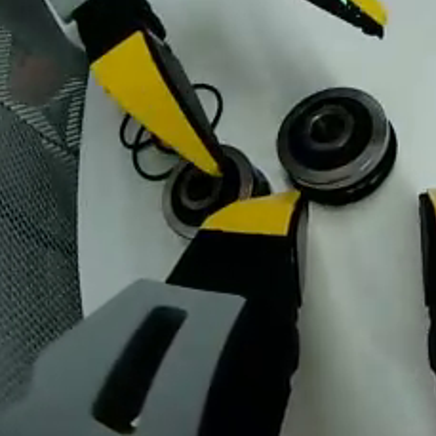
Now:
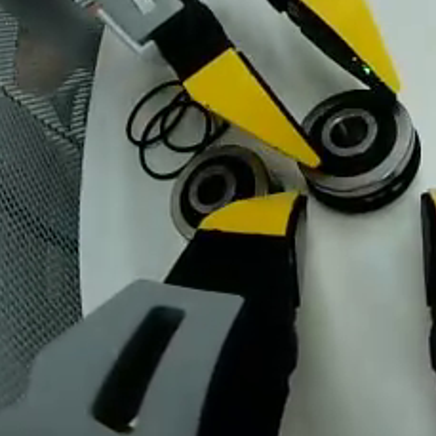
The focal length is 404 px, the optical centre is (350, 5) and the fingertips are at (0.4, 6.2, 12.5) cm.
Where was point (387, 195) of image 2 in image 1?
[366, 187]
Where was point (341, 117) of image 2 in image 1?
[320, 114]
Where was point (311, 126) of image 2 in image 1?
[291, 123]
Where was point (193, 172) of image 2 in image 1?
[182, 171]
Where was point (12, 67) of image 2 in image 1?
[6, 78]
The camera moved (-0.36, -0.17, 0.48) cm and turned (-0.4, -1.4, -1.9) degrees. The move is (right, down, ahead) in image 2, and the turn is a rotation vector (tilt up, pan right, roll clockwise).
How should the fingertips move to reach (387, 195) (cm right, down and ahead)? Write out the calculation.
In image 1: (366, 187)
Lens distortion: too large to triangulate
Estimated depth: about 11.9 cm
Right of the camera: about 1.2 cm
Down from the camera: about 6.1 cm
Offset = (right, down, depth) - fingertips = (1.2, 6.1, 11.9) - (0.4, 6.2, 12.5) = (0.8, -0.1, -0.6) cm
Would closing now pinch that exact spot? yes
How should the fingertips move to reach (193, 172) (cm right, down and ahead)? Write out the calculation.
In image 1: (182, 171)
Lens distortion: large, but it has little effect on this depth
Corrected for the turn = (182, 171) rotated by (0.4, 1.4, 1.9) degrees = (189, 161)
Parallax in y = 161 - 172 = -11 px
Pixels from centre = 161 - 5 = 156 px
Depth = (focal length * move down - pixels from centre * move ahead) / parallax = (404 * (-0.17) - 156 * 0.48) / (-11) = (-68.68 - 74.88) / (-11) = -143.56 / (-11) = 13.1 cm
Right of the camera: about -5.8 cm
Down from the camera: about 6.1 cm
Offset = (right, down, depth) - fingertips = (-5.8, 6.1, 13.1) - (0.4, 6.2, 12.5) = (-6.2, -0.1, 0.6) cm
Would closing now pinch that exact spot? no
